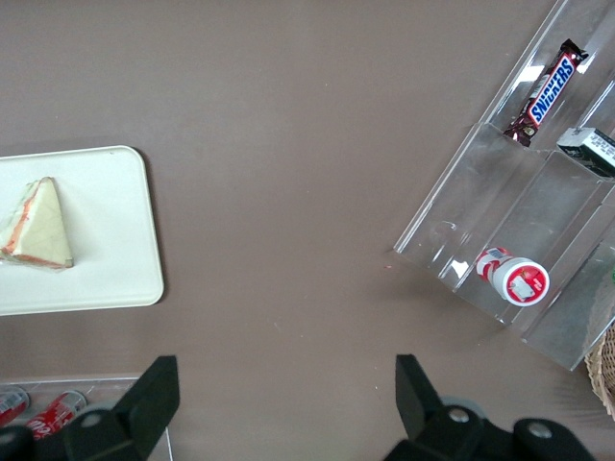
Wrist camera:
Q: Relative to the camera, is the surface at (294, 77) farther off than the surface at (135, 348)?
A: nope
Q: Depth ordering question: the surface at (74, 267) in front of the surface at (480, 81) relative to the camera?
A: nope
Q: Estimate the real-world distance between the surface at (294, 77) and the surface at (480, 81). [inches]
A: 10.5 inches
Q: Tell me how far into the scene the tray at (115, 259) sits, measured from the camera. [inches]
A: 24.5 inches
